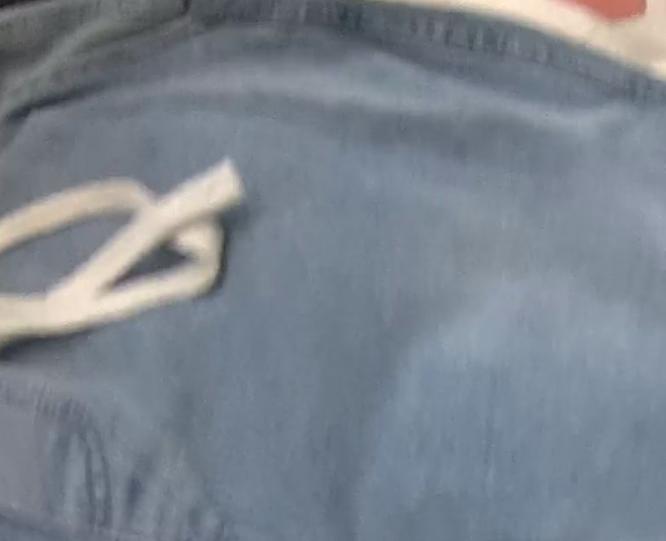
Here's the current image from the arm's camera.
[request] Are the camera and the white drawstring at (35, 314) less than 0.09 m apart?
[reply] no
[request] Does the point at (297, 503) lie beyond 0.07 m of the camera?
[reply] yes
[request] Verify: the point at (477, 315) has smaller depth from the camera than the point at (349, 131).
[reply] yes
[request] Would the point at (106, 507) be farther from the viewpoint than the point at (664, 348)?
[reply] no
[request] If I'm looking through this camera, how far away is the point at (635, 106)? Measure in metres. Answer in a sentence.
[reply] The point at (635, 106) appears at a camera distance of 0.29 m.
[request] Quick check: how far is the white drawstring at (35, 314) from the point at (635, 106)? Measure in metres. Answer in a sentence.
[reply] In the real scene, the white drawstring at (35, 314) and the point at (635, 106) are separated by 0.28 m, point to point.
[request] Tell me the distance from the viewpoint to the point at (193, 311). Measure in metres. Use a full sentence.
[reply] The camera's distance to the point at (193, 311) comes out to 0.22 m.
